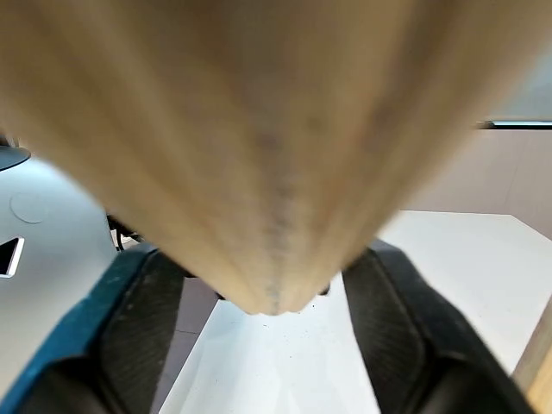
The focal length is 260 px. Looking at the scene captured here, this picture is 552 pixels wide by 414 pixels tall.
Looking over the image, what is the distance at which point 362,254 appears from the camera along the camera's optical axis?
7.0 centimetres

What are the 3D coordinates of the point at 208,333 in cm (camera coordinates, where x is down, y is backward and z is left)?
(18.3, -42.9, 10.3)

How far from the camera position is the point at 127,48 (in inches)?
2.72

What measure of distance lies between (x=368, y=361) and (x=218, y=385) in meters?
0.34

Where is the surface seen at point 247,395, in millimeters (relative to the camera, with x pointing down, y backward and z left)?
(222, -336, 31)

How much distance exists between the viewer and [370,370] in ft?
0.23

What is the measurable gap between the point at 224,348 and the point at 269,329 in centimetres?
7.6

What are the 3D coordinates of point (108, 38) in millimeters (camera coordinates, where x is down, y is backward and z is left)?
(-49, -70, 44)

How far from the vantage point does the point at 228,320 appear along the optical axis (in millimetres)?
452

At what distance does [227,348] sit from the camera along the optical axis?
1.315 ft

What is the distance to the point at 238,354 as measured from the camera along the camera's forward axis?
39.2 cm

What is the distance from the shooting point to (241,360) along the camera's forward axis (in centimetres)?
38.2

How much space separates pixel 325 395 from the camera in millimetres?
331

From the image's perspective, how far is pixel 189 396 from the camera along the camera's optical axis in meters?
0.34

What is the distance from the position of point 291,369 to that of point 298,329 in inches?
2.83
